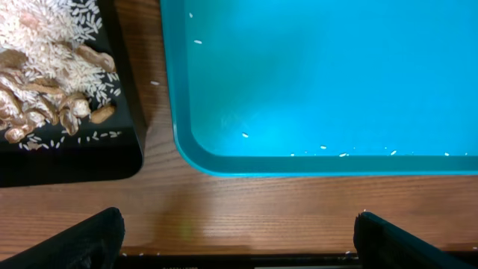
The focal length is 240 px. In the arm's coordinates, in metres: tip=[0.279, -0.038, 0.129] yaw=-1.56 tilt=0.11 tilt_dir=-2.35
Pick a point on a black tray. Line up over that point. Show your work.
Black tray: pixel (75, 160)
Where the gripper would land: (227, 93)
Error right in the picture: about -0.143 m
Error up in the picture: about -0.059 m
Picture right, in the arm's axes = (cos(yaw), sin(yaw)) = (cos(-1.56), sin(-1.56)) = (0.011, -1.000)
Picture up, in the arm's axes = (-sin(yaw), cos(yaw)) = (1.000, 0.011)
Move = error right * picture right + error up * picture up = -0.143 * (0.011, -1.000) + (-0.059) * (1.000, 0.011) = (-0.061, 0.142) m
New position = tip + move = (0.279, -0.038) + (-0.061, 0.142) = (0.218, 0.104) m
Length of the move = sqrt((-0.061)^2 + 0.142^2) = 0.155 m
Already lined up (within 0.02 m)? 0.155 >= 0.02, so no
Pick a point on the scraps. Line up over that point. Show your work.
Scraps: pixel (52, 52)
Where the gripper would land: (227, 93)
Error right in the picture: about -0.126 m
Error up in the picture: about 0.038 m
Picture right, in the arm's axes = (cos(yaw), sin(yaw)) = (cos(-1.56), sin(-1.56)) = (0.011, -1.000)
Picture up, in the arm's axes = (-sin(yaw), cos(yaw)) = (1.000, 0.011)
Move = error right * picture right + error up * picture up = -0.126 * (0.011, -1.000) + 0.038 * (1.000, 0.011) = (0.037, 0.126) m
New position = tip + move = (0.279, -0.038) + (0.037, 0.126) = (0.316, 0.088) m
Length of the move = sqrt(0.037^2 + 0.126^2) = 0.131 m
Already lined up (within 0.02 m)? 0.131 >= 0.02, so no
